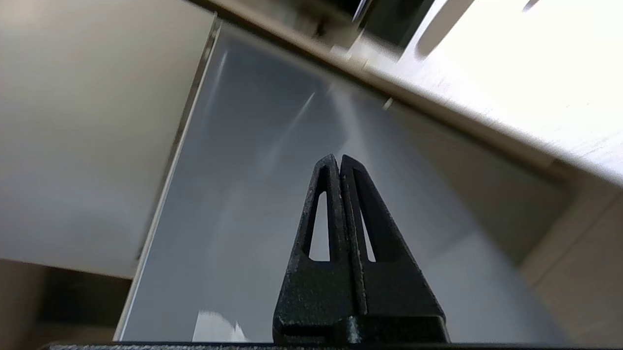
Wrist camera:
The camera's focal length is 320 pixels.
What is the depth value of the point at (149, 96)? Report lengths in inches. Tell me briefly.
Roughly 24 inches from the viewpoint.
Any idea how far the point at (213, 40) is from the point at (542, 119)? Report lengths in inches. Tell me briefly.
approx 21 inches
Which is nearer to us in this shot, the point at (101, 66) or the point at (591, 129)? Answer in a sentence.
It looks like the point at (591, 129) is nearer.
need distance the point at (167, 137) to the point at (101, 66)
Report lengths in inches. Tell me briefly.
Close to 6 inches.
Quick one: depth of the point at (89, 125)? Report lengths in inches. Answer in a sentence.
The camera is 24 inches from the point at (89, 125).
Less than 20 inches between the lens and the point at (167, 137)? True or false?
False
